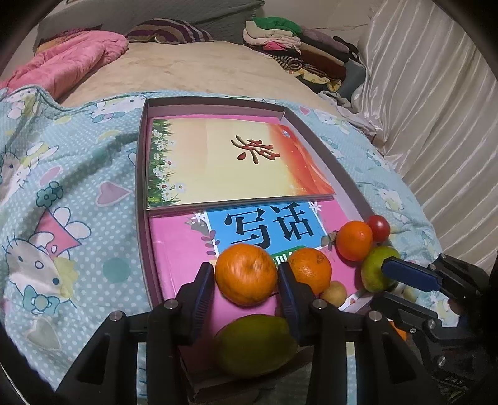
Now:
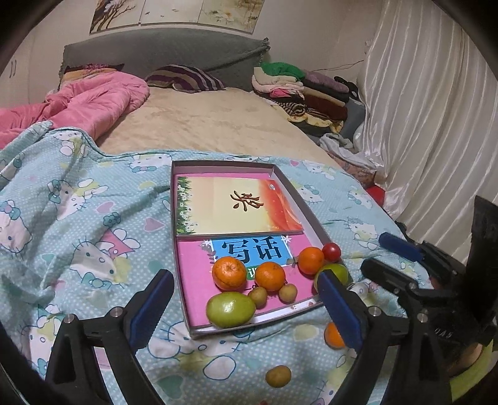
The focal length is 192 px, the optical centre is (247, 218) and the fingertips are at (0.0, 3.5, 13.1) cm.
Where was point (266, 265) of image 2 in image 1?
[305, 257]
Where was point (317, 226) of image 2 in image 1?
[352, 189]
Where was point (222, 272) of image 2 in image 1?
[239, 278]
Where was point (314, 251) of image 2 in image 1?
[361, 227]
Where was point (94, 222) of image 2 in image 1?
[27, 203]
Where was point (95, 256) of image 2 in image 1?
[29, 260]
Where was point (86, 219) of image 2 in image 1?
[25, 199]
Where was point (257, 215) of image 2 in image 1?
[274, 170]
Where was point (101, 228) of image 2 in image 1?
[34, 212]
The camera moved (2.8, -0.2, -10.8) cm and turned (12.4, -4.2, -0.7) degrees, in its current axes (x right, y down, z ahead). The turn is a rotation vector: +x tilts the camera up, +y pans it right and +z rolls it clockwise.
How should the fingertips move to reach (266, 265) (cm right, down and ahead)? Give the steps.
Same point in image 1: (305, 257)
Lens distortion: small
With the camera's turn undone = (305, 257) rotated by (-12.4, 4.2, 0.7) degrees = (325, 306)
Shift in x = 325 − 266 = 59 px
Pixels from centre = 325 − 247 = 78 px
Depth = (focal length × move right − pixels from centre × move ahead) / shift = (192 × 2.8 − 78 × (-10.8)) / 59 = (537.6 − (-842.4)) / 59 = 1380 / 59 = 23.4 cm
Right of the camera ≈ 2.4 cm
Down from the camera ≈ 6.0 cm
Offset = (right, down, depth) − fingertips = (2.4, 6.0, 23.4) − (0.0, 3.5, 13.1) = (2.4, 2.5, 10.3) cm
If I closed now, would that point be between the fingertips? no
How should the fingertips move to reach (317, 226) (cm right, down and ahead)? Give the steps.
Same point in image 1: (352, 189)
Lens distortion: too large to triangulate
Depth ≈ 31.1 cm
Right of the camera ≈ 11.9 cm
Down from the camera ≈ 1.5 cm
Offset = (right, down, depth) − fingertips = (11.9, 1.5, 31.1) − (0.0, 3.5, 13.1) = (11.9, -2.0, 18.0) cm
If I closed now, would that point be between the fingertips? no
